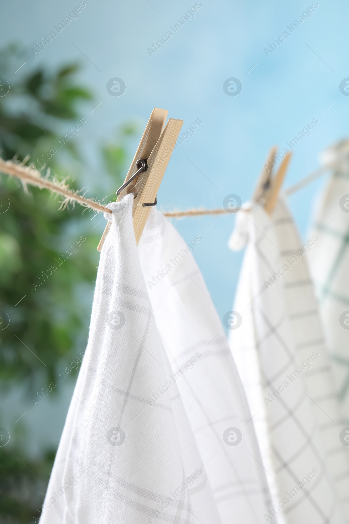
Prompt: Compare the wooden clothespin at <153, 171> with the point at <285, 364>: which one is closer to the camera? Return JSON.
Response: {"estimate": "wooden clothespin at <153, 171>"}

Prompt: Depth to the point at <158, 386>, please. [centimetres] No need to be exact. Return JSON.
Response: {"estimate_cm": 24}

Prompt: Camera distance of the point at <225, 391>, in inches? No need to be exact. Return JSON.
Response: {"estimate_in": 11}

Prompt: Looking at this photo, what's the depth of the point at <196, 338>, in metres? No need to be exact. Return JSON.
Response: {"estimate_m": 0.28}

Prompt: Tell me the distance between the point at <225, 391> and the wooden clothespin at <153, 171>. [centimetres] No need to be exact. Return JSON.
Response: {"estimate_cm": 13}

